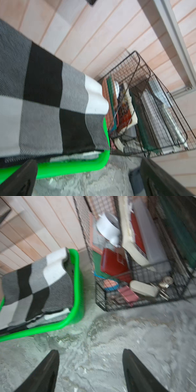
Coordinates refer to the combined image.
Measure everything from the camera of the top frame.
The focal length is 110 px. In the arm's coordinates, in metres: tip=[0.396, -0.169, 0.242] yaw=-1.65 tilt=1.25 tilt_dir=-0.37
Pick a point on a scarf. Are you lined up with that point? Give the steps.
Scarf: pixel (10, 101)
Where the gripper would land if lowered straight down: (36, 175)
Error right in the picture ≈ -0.073 m
Error up in the picture ≈ 0.097 m
Picture right, in the arm's axes = (cos(yaw), sin(yaw)) = (cos(-1.65), sin(-1.65)) = (-0.079, -0.997)
Picture up, in the arm's axes = (-sin(yaw), cos(yaw)) = (0.997, -0.079)
Move = error right * picture right + error up * picture up = -0.073 * (-0.079, -0.997) + 0.097 * (0.997, -0.079) = (0.102, 0.065) m
Target = tip + move = (0.396, -0.169) + (0.102, 0.065) = (0.498, -0.104) m
Length of the move = sqrt(0.102^2 + 0.065^2) = 0.121 m
Lined up (within 0.02 m)? 0.121 >= 0.02, so no
